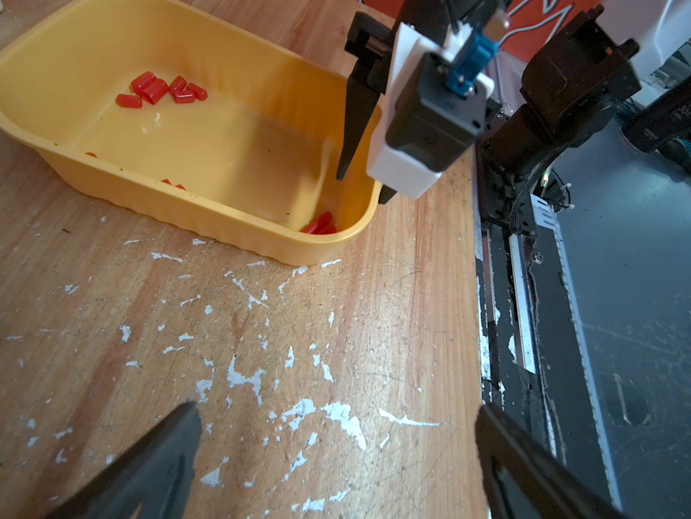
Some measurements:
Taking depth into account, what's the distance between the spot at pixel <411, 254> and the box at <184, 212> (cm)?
19.7
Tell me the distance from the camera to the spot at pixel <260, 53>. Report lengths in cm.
24.8
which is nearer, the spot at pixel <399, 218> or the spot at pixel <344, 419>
spot at pixel <344, 419>
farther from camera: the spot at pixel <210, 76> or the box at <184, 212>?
spot at pixel <210, 76>
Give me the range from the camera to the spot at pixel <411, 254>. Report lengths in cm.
28.4
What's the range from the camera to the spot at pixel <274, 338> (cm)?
21.1
